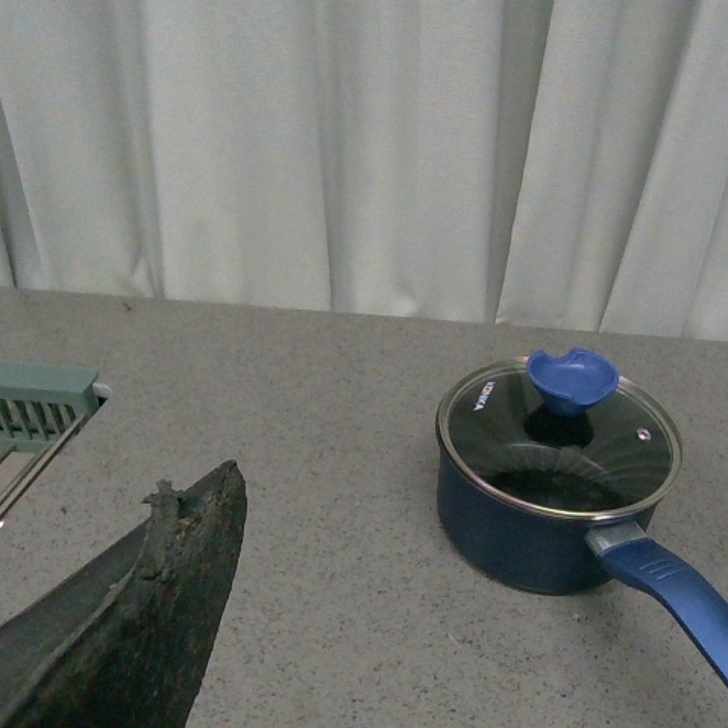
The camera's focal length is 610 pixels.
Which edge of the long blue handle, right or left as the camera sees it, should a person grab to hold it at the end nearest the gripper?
left
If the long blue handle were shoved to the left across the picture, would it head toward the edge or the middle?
the middle
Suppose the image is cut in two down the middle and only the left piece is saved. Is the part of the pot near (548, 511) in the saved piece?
no
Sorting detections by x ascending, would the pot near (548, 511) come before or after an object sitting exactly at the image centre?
after
